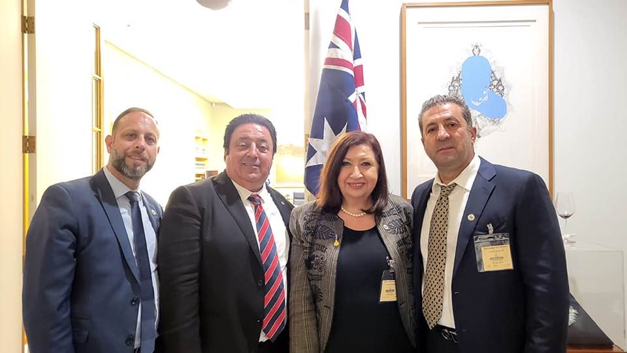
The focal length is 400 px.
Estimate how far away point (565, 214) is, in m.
2.28
